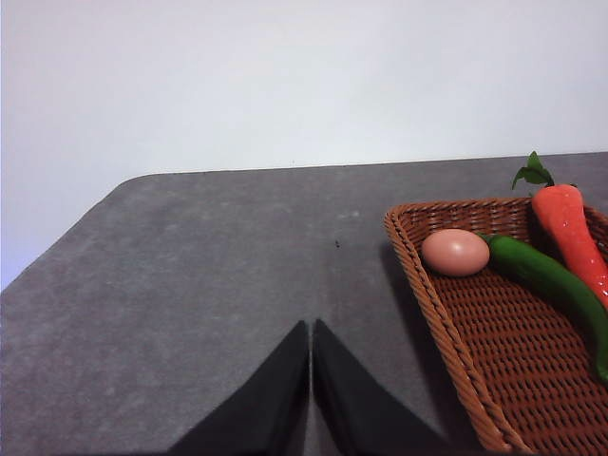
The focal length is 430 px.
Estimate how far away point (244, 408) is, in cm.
7.7
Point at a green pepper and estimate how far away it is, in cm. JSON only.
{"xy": [514, 256], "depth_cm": 40.1}
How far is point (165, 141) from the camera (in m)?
0.759
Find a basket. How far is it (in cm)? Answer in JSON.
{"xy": [516, 358], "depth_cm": 32.5}
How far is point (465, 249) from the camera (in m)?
0.409
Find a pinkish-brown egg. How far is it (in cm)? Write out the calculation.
Location: (454, 252)
Edges: (456, 229), (456, 275)
Size in the image = 275 - 229 = 46 px
Real size ≈ 4.5 cm
Depth = focal length × real size / size in the image = 430 × 4.5 / 46 = 42.1 cm
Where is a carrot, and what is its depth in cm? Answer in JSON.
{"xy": [558, 208], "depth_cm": 41.0}
